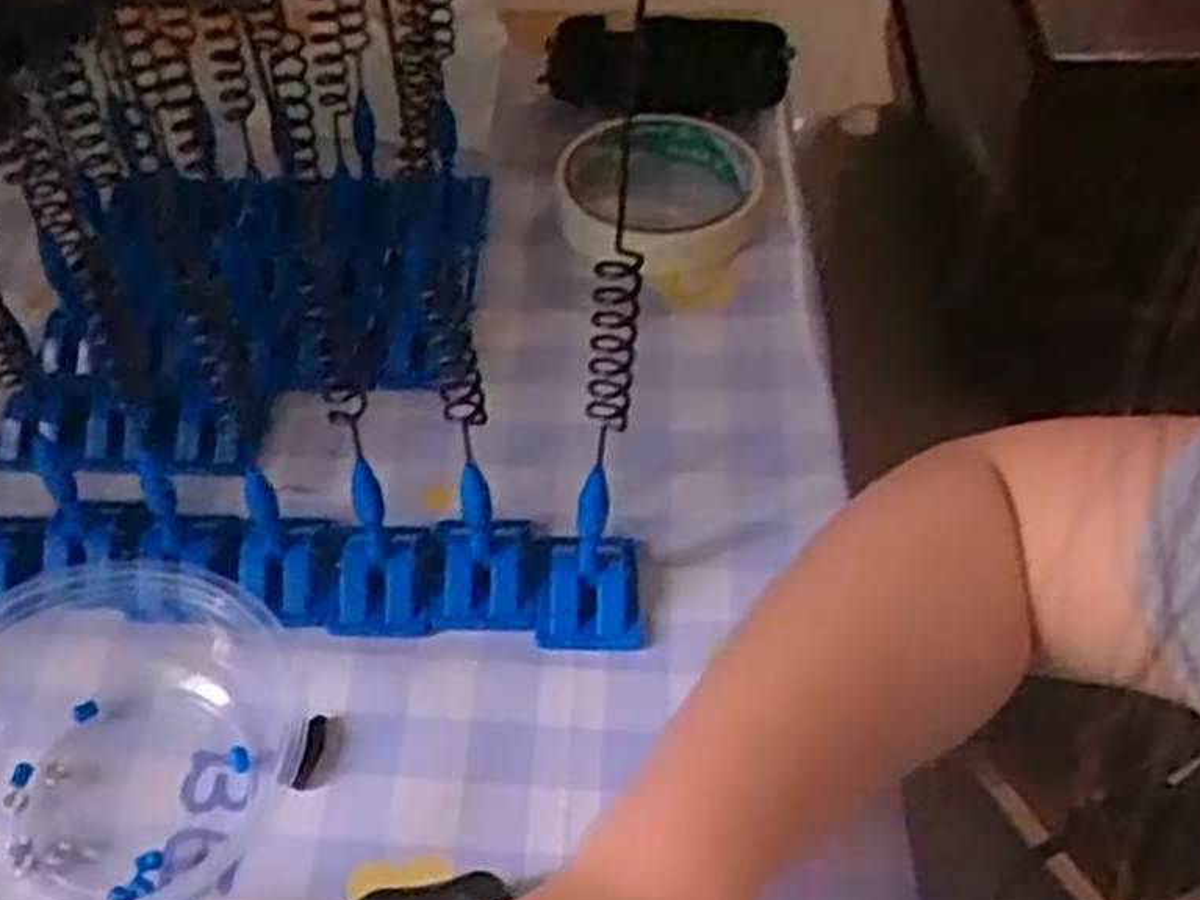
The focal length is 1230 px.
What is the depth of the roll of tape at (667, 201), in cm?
53.4
